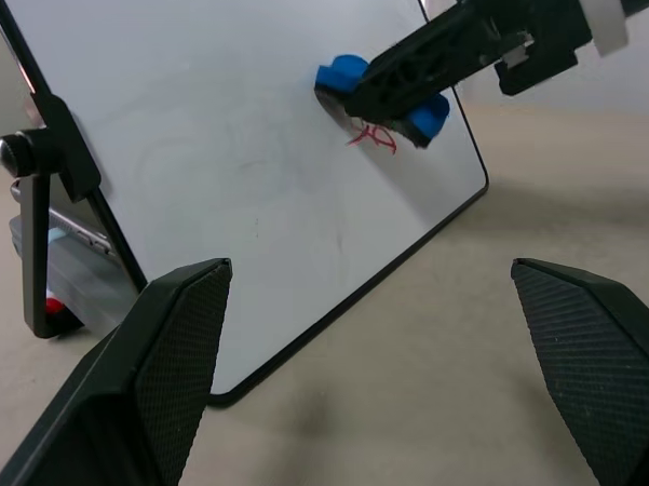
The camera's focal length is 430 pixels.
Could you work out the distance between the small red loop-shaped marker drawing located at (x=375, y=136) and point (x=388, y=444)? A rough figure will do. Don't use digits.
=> seventeen centimetres
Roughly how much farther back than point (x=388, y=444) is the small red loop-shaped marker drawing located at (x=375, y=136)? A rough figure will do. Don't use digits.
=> eleven centimetres
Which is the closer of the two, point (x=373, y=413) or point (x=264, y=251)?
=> point (x=373, y=413)
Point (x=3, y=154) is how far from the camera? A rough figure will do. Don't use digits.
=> thirteen centimetres
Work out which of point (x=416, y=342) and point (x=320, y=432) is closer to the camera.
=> point (x=320, y=432)
